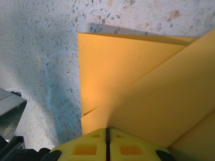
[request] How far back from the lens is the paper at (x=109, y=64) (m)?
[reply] 0.078 meters
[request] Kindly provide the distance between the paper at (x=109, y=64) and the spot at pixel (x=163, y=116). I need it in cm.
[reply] 3.8 centimeters
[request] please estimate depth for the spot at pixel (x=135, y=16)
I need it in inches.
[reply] 2.7 inches
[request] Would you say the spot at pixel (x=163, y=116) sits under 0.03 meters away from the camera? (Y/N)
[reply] N
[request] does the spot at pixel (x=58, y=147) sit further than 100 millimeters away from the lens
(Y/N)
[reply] N
